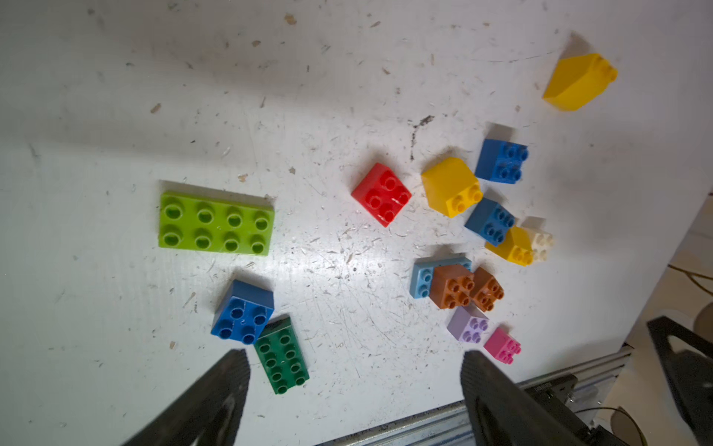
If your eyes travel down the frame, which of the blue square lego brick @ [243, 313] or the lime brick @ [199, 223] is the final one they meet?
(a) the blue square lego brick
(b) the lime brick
(a)
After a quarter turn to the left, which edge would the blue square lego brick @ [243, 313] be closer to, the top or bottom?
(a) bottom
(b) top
(a)
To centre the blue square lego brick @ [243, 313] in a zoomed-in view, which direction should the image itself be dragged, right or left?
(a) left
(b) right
(b)
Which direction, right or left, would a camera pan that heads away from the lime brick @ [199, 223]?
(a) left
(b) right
(b)
